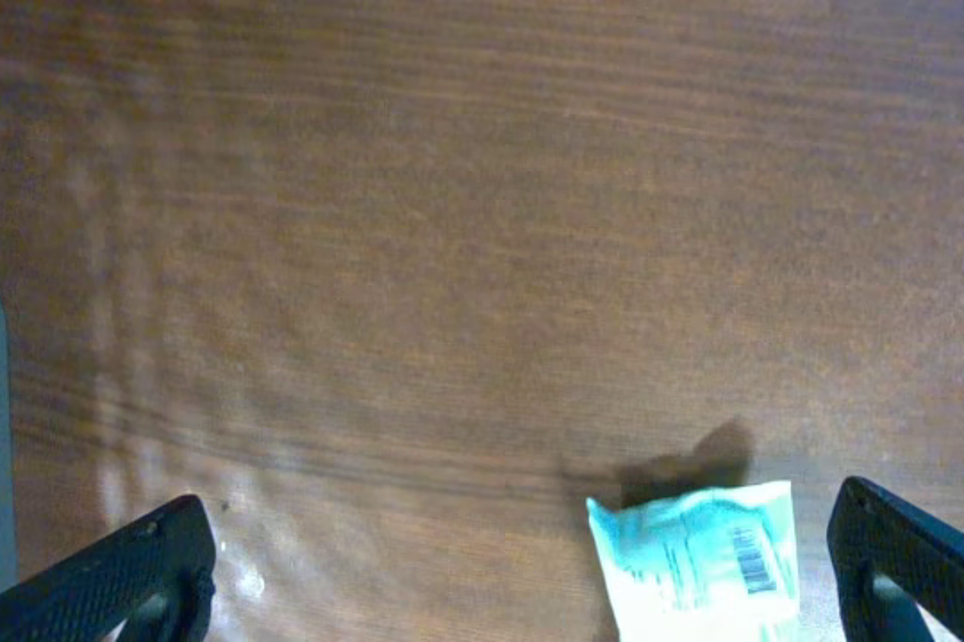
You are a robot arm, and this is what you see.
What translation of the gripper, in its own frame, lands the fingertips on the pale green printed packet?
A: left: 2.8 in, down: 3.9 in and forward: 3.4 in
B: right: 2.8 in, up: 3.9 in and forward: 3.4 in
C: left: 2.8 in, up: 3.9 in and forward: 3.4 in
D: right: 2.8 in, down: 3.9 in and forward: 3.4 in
D
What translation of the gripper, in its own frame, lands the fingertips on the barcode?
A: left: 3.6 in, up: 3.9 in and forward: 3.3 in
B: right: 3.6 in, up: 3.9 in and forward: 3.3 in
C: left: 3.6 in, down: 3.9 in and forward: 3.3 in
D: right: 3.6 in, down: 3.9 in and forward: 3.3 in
D
